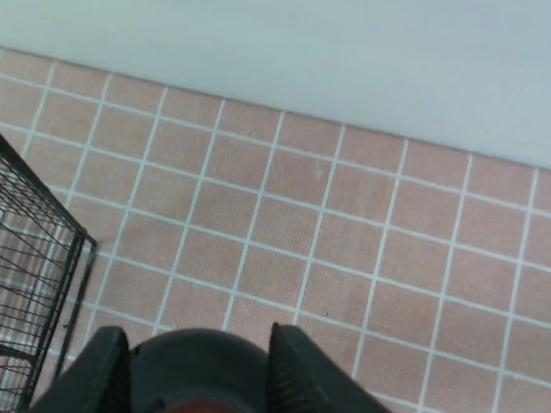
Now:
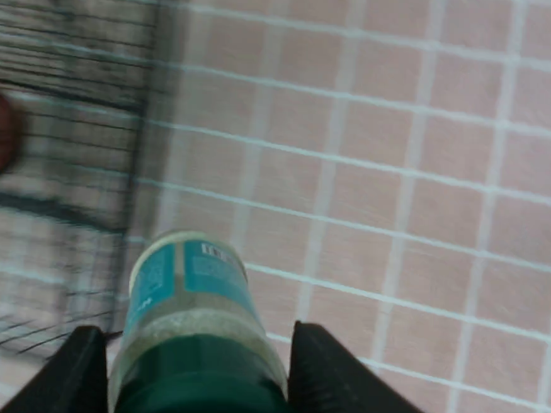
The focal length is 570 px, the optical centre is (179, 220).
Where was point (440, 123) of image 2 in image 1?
hidden
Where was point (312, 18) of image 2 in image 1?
[193, 264]
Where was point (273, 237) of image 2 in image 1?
out of view
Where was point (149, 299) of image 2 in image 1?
out of view
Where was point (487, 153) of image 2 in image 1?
hidden
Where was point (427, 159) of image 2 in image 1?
hidden
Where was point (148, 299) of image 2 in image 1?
out of view
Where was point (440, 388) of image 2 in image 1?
out of view
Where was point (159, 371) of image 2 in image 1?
on the gripper
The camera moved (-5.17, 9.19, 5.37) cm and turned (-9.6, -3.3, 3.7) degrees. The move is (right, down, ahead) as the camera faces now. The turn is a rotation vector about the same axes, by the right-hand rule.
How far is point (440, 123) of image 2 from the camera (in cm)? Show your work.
In image 1: hidden, so can't triangulate
Estimated depth ≈ 36.2 cm
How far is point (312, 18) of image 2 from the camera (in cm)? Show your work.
In image 1: (193, 264)
Lens distortion: small
Corrected for the turn = (193, 264) rotated by (9.6, 3.3, -3.7) degrees = (226, 166)
Parallax in y = 166 - 18 = 148 px
Pixels from centre = 166 - 220 = -54 px
Depth = (focal length · move down - pixels from centre · move ahead) / parallax = (570 · 9.19 - (-54) · 5.37) / 148 = (5238.3 - (-289.98)) / 148 = 5528.28 / 148 = 37.4 cm
